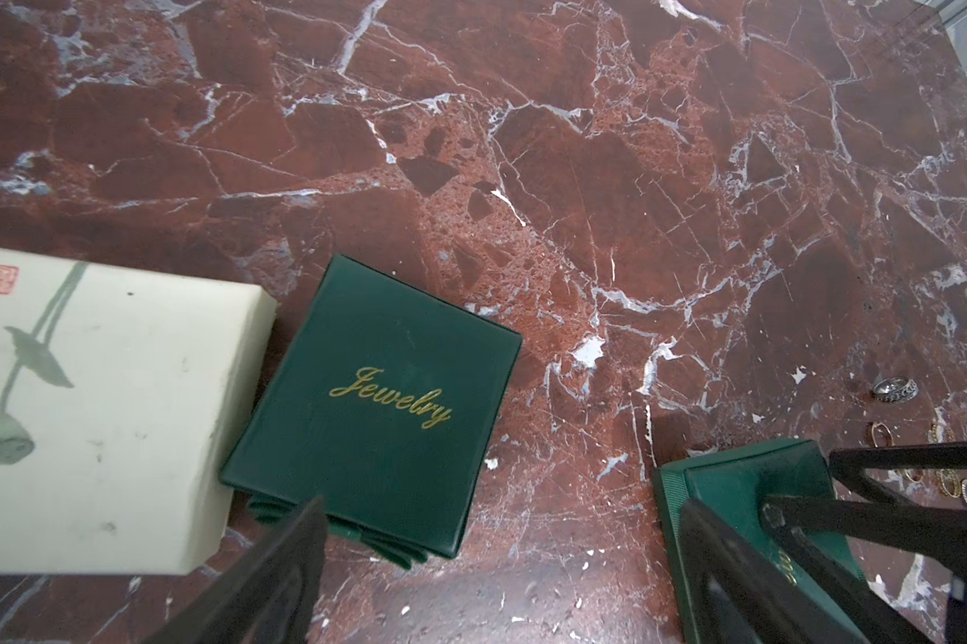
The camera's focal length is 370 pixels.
How far does the cream box at pixel 103,411 sit from the gripper fingertips?
12.8 centimetres.

